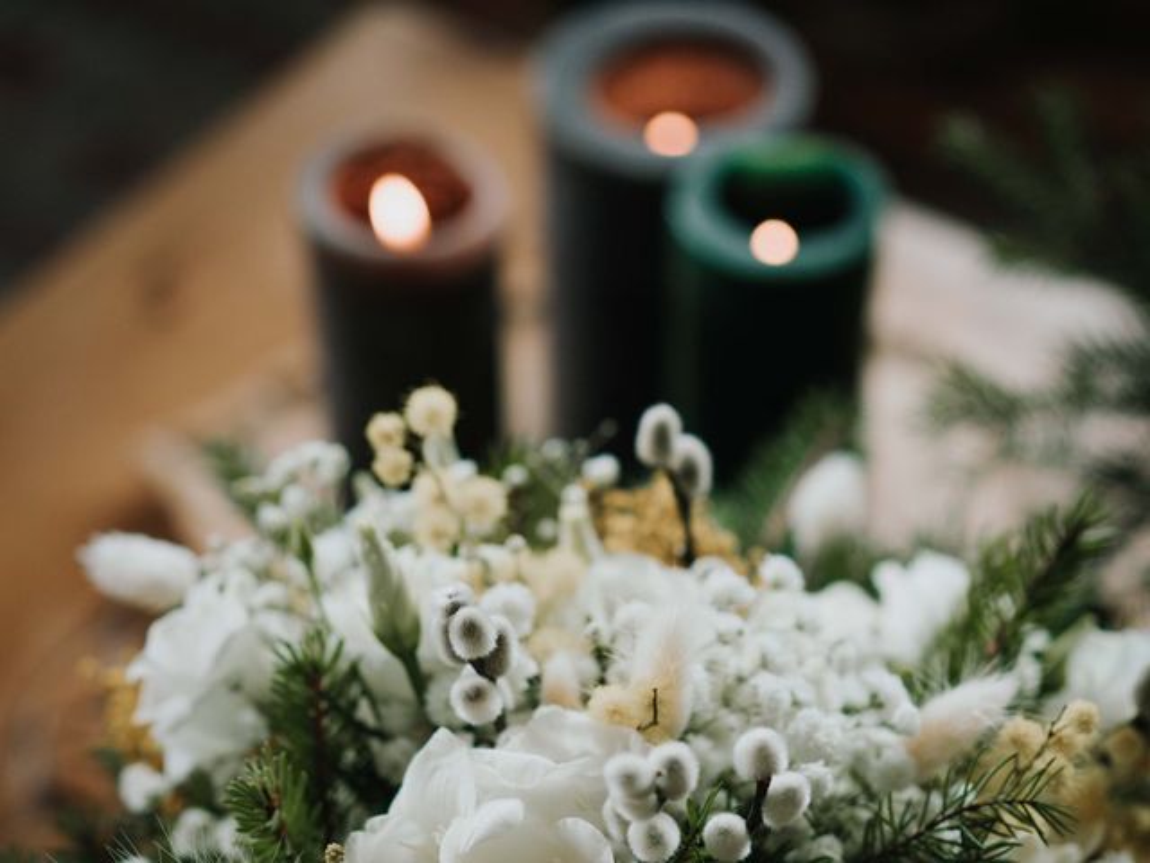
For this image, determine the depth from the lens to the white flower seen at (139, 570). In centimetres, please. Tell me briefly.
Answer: About 55.2 cm.
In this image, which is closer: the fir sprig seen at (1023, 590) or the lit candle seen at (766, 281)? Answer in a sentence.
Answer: The fir sprig sits closer.
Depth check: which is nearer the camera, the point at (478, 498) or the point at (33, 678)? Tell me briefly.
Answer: the point at (478, 498)
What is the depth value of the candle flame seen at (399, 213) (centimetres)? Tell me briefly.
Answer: Looks like 74.6 cm.
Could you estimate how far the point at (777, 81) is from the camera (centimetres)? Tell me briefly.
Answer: Somewhere near 80.6 cm.
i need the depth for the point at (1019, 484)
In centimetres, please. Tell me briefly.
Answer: Estimated at 82.8 cm.
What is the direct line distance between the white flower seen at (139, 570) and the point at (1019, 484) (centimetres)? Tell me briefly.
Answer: Around 38.2 cm, point to point.
